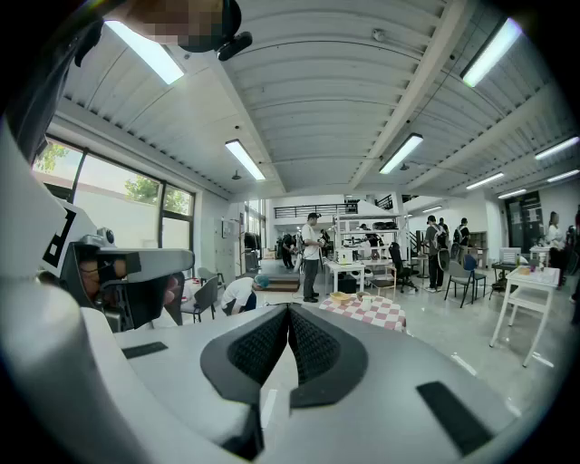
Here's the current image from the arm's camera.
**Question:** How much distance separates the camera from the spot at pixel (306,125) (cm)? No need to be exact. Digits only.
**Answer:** 165

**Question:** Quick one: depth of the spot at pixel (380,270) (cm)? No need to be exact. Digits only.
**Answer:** 333

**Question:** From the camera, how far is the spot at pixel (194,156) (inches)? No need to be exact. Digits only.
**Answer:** 80

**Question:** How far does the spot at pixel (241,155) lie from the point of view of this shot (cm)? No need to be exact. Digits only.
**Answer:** 173

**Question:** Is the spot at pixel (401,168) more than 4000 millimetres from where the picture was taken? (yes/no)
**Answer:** No.

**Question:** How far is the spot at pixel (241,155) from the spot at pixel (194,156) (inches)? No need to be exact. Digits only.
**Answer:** 46

